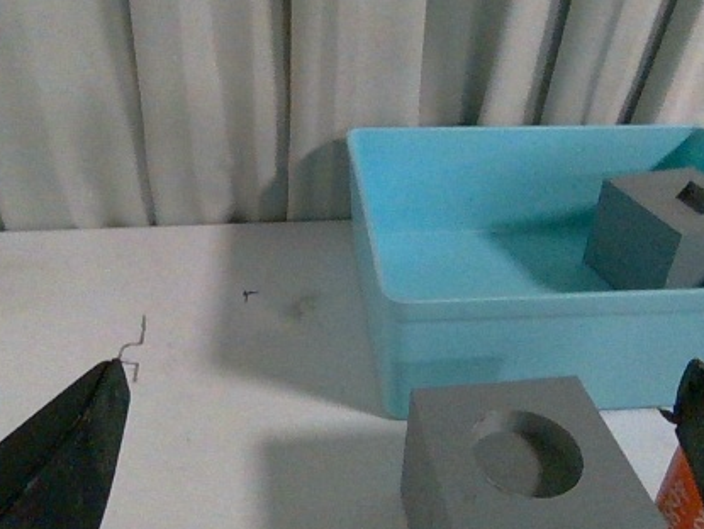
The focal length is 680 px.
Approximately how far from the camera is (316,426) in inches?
17.09

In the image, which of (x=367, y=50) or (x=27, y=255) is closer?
(x=367, y=50)

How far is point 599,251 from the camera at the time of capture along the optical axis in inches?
22.36

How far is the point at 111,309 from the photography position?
521 millimetres

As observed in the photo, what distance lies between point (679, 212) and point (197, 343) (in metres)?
0.367

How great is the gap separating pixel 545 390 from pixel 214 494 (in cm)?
19.3

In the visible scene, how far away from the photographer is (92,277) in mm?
555

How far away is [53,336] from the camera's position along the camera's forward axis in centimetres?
49.3

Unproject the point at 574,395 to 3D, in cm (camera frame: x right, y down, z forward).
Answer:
(11.1, 6.6, 34.7)

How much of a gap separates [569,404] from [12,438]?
0.305 m

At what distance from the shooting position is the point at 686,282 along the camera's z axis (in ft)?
1.668

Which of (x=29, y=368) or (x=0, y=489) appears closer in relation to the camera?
(x=0, y=489)

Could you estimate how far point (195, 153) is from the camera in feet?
1.890

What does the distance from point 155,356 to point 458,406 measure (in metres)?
0.238

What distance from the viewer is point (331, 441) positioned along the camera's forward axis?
424 millimetres

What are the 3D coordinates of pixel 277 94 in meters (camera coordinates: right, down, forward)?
(-0.062, -0.142, 0.555)

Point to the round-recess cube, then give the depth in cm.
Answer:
[518, 504], 29.4 cm

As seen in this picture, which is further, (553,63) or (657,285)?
(553,63)
